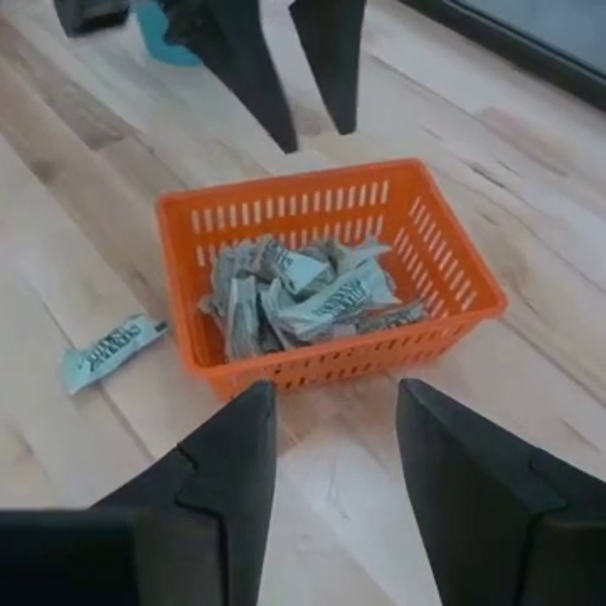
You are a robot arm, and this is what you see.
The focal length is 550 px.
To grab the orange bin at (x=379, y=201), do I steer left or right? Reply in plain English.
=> Right, judging by the image.
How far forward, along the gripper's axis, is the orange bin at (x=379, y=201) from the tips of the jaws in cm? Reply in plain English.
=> About 23.5 cm along the axis.
